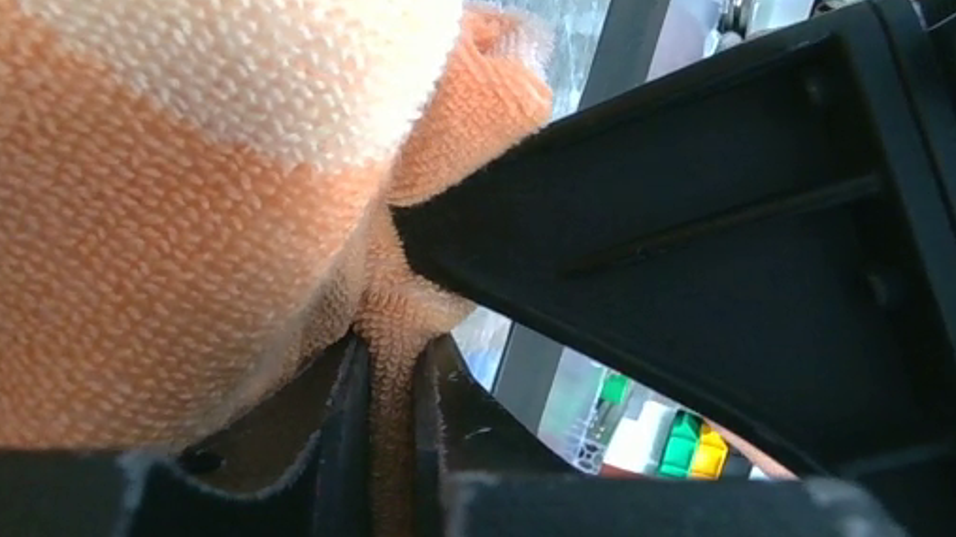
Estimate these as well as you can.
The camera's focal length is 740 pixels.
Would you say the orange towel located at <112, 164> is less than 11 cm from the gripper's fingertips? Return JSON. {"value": true}
